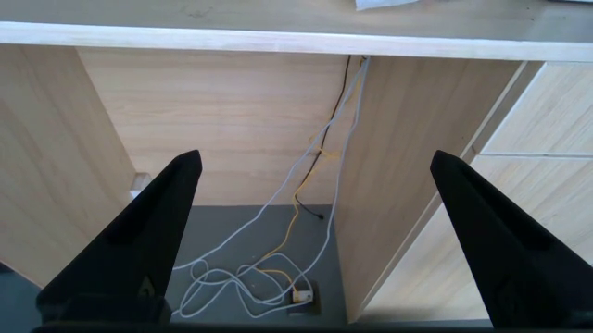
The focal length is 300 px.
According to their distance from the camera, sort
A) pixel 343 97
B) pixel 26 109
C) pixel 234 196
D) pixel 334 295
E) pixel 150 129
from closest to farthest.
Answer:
pixel 26 109 < pixel 343 97 < pixel 150 129 < pixel 334 295 < pixel 234 196

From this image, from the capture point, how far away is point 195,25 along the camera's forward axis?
24.7 centimetres

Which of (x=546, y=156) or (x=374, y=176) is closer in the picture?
(x=546, y=156)

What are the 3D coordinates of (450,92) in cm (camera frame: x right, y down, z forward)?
(22.4, -11.7, 45.2)

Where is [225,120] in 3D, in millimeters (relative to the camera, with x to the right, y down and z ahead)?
(-214, -160, 947)

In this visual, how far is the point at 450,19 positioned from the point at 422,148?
28.1 centimetres

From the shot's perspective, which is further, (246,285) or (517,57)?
(246,285)

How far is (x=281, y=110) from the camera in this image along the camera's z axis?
3.031 ft

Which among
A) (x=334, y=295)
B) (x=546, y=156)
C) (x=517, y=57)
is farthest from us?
(x=334, y=295)

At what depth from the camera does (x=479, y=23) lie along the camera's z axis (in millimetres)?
278

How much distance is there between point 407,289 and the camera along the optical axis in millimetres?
724

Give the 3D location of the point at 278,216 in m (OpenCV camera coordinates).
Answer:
(-0.070, 0.171, 1.226)

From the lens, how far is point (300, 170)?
111.2cm

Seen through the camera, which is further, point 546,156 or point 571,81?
point 546,156

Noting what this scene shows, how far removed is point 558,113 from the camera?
326 millimetres

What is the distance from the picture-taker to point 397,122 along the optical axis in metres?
0.631

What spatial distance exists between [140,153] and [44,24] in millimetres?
864

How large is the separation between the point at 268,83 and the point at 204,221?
2.035 ft

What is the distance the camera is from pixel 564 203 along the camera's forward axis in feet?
1.504

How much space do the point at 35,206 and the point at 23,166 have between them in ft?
0.285

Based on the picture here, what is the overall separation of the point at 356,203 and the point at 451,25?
2.236 ft

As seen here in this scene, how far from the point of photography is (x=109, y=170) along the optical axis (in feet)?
3.013

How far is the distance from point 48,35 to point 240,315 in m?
0.957
